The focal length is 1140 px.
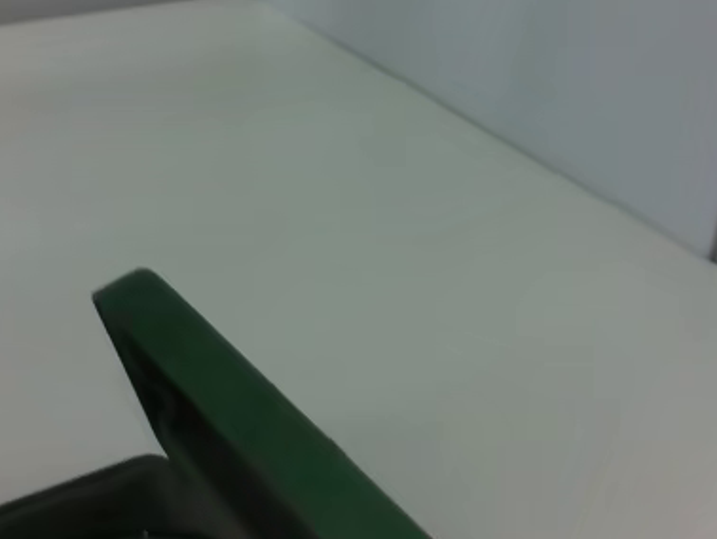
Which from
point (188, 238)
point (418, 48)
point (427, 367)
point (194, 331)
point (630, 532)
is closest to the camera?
point (194, 331)

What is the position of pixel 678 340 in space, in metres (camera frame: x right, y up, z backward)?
(0.123, -0.027, -0.446)

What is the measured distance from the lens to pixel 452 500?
1.183 ft

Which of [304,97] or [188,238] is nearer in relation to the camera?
[188,238]

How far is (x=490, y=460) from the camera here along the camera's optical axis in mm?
379

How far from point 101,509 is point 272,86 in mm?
375

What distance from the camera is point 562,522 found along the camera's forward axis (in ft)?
1.162

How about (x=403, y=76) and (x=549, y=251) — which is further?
(x=403, y=76)

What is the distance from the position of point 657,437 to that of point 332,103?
311mm

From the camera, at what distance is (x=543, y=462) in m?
0.380

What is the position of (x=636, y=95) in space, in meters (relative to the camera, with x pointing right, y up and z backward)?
(0.121, 0.076, -0.509)

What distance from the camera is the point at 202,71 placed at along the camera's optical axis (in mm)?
671

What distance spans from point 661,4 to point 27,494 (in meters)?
0.319

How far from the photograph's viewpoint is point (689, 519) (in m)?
0.359

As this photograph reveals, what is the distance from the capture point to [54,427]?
0.382m

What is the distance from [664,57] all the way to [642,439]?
0.584ft

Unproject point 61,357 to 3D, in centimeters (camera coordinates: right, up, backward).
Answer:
(-10.8, -3.2, -41.7)

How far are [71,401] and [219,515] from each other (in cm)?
10.6

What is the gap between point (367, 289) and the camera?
0.470m

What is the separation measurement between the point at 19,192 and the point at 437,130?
220 millimetres

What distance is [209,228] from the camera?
508mm

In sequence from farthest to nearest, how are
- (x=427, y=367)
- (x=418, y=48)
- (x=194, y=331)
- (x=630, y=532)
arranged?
(x=418, y=48), (x=427, y=367), (x=630, y=532), (x=194, y=331)

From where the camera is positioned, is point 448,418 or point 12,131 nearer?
point 448,418
